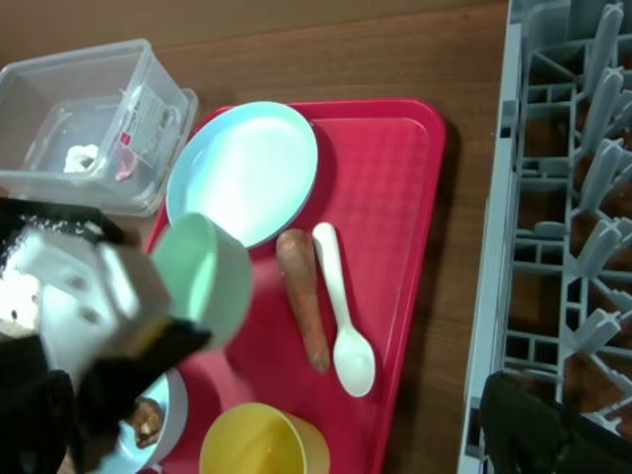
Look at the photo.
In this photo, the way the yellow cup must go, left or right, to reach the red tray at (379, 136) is right.
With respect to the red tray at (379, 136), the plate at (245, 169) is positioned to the left in the frame.
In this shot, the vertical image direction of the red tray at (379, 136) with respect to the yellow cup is up.
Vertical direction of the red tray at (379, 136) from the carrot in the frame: up
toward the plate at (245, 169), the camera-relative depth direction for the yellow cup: farther
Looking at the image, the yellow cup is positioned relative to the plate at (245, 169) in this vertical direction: down.
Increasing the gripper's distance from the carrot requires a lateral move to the left.
